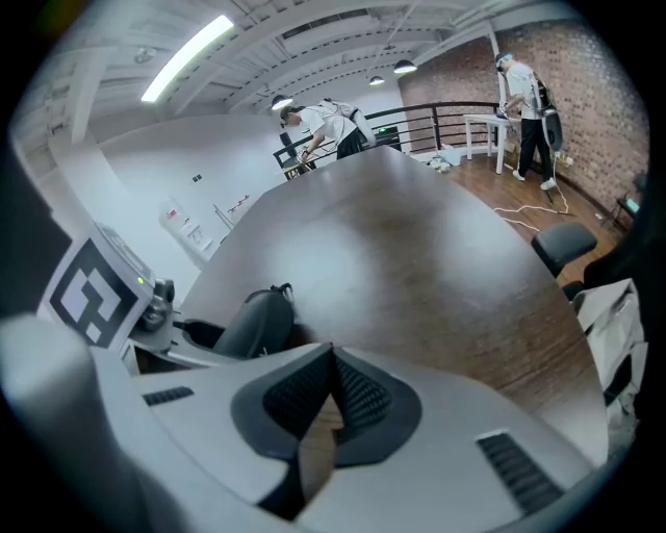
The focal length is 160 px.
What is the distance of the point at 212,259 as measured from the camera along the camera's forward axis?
480 millimetres

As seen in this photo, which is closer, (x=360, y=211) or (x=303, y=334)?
(x=303, y=334)

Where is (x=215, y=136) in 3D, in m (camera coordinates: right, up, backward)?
(-2.434, 2.680, -2.319)

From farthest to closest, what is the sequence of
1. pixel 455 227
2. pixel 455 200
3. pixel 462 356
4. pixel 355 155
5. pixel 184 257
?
pixel 184 257, pixel 355 155, pixel 455 200, pixel 455 227, pixel 462 356

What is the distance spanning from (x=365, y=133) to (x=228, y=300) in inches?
74.27

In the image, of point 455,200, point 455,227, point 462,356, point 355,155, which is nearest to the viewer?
point 462,356

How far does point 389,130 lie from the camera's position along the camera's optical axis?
4.977 meters

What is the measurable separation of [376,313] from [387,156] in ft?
2.097

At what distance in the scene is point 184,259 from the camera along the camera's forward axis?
1.620m

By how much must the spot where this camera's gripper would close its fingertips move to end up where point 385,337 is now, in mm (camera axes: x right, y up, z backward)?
(61, -20, -37)

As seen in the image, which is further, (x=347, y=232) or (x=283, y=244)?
(x=283, y=244)

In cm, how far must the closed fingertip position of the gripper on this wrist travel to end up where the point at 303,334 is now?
8.4

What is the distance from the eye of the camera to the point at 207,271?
43.2 centimetres

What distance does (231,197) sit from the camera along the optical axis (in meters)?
2.725

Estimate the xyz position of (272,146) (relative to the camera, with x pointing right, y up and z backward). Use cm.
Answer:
(-192.0, 381.2, -422.7)

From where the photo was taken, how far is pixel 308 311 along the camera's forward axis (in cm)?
20.0

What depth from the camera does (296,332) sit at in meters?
0.185

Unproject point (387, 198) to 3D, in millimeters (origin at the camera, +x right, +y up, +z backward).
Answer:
(122, 143, -317)

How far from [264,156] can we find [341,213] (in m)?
5.013

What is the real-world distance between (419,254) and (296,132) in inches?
253.80

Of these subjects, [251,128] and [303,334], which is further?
[251,128]

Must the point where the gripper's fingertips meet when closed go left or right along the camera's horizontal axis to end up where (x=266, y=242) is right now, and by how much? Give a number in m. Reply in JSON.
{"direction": "left", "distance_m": 0.160}

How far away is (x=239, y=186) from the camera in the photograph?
295.6 centimetres

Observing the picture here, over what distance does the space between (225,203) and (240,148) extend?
1.721 m

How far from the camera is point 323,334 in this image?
17.0 cm

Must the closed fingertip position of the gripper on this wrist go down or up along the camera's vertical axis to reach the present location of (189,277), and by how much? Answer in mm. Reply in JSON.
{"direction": "down", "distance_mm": 124}

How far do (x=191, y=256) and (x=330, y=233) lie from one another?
255.6 cm
